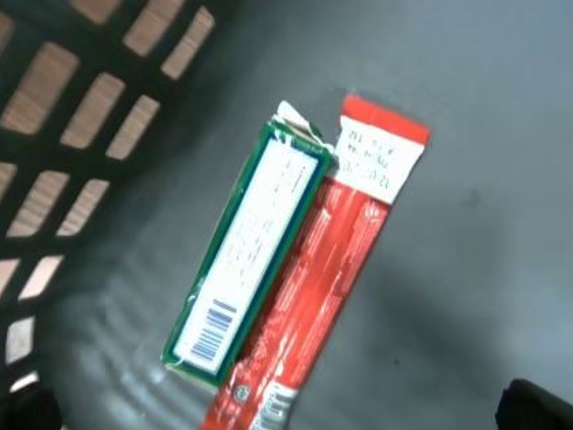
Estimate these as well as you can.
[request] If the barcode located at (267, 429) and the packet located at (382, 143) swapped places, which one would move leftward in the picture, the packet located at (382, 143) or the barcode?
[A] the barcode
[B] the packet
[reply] [B] the packet
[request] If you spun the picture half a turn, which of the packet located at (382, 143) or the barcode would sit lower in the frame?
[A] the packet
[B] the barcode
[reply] [A] the packet
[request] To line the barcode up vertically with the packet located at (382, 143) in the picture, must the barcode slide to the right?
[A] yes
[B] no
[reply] [A] yes
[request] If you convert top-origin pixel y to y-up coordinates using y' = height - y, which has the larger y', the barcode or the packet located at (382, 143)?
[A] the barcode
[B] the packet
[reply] [B] the packet
